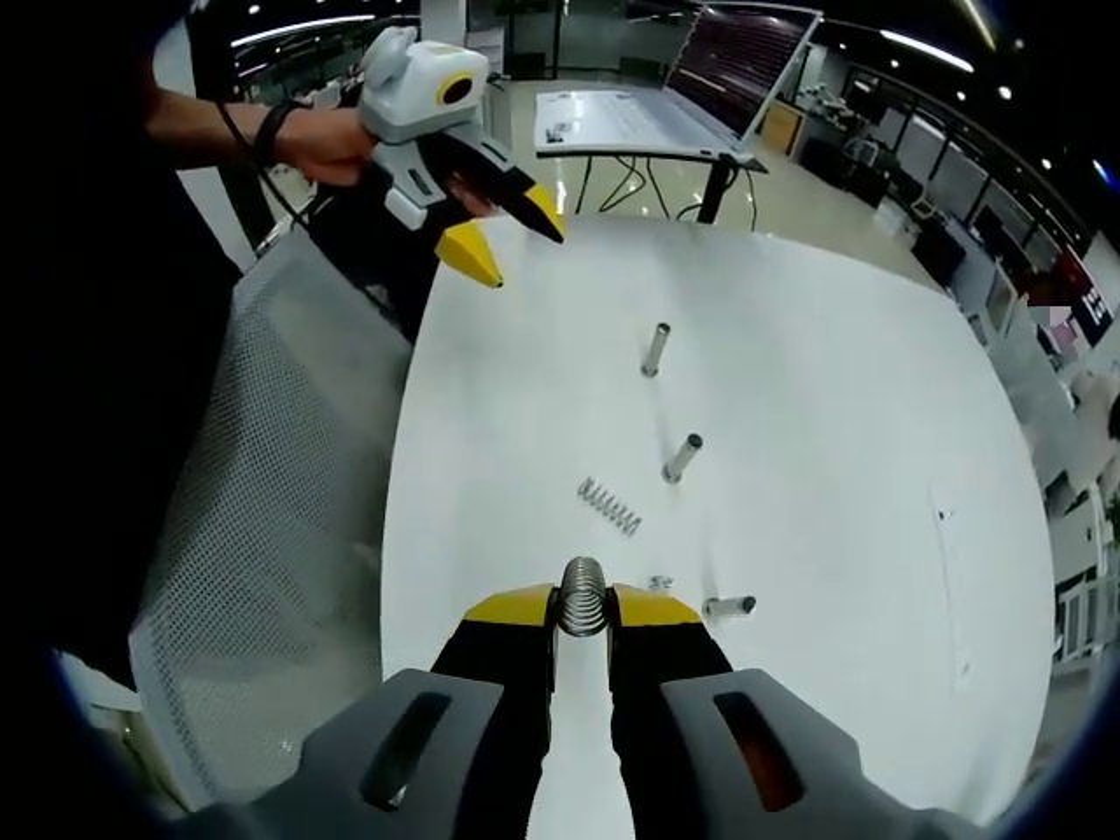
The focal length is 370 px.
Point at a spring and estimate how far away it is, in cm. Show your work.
Position in the image: (588, 490)
Opposite edges: (581, 483), (635, 527)
Size in pixels = √((635 - 581)² + (527 - 483)²) = 70 px
Actual size ≈ 5.3 cm
Depth = focal length · actual size / size in pixels = 370 · 5.3 / 70 = 28.0 cm
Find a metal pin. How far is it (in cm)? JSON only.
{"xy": [693, 441], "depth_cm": 23.5}
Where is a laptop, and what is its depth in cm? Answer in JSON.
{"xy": [592, 123], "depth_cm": 36.0}
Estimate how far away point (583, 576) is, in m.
0.126
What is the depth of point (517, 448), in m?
0.291
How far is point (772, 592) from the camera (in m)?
0.240
